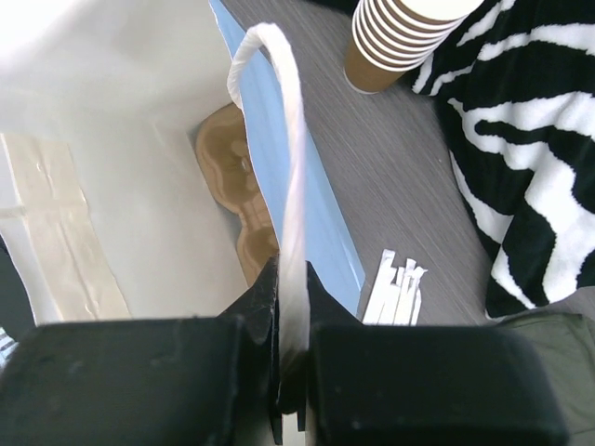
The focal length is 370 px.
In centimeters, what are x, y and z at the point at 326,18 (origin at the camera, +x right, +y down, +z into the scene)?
(3.5, -25.9, 45.7)

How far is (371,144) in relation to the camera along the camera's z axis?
1.483 ft

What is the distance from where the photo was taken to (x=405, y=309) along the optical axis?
17.16 inches

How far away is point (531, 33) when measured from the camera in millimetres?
321

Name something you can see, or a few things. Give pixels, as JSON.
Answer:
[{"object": "bag", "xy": [330, 223]}]

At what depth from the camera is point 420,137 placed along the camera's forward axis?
1.513 feet

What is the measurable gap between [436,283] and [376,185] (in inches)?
5.64

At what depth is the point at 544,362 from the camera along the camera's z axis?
1.419 feet

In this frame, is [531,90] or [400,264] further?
[400,264]

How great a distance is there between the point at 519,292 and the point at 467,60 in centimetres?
25.8

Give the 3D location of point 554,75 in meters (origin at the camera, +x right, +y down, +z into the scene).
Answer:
(0.226, -0.130, 0.319)

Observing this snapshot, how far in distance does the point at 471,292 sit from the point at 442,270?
4.7 cm

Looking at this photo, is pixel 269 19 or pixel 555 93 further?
pixel 269 19

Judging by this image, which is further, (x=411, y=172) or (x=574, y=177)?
(x=411, y=172)

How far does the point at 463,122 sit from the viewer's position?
401 mm

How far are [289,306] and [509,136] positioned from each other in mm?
361

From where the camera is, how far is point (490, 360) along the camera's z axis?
32mm

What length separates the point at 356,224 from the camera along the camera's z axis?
442mm
